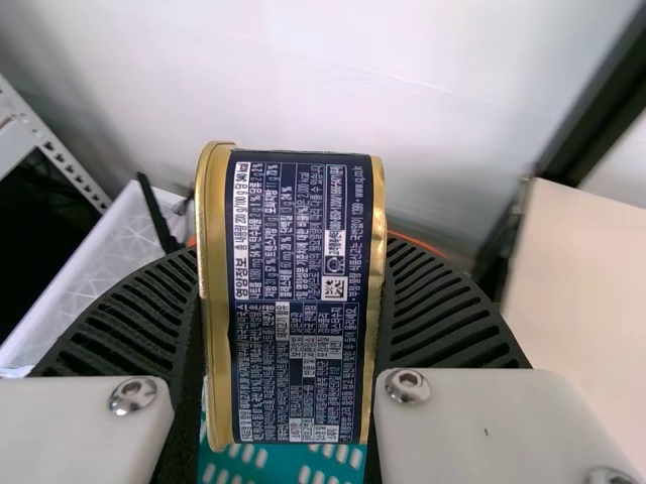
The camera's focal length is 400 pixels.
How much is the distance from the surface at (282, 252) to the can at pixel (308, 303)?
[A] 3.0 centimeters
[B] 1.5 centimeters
[B]
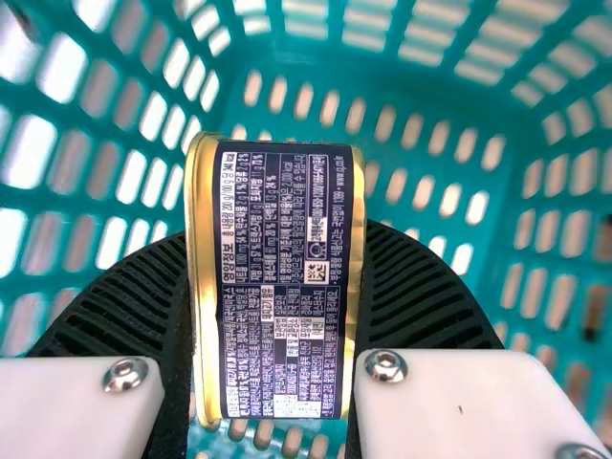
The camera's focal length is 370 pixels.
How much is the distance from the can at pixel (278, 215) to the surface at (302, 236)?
0.9 centimeters.
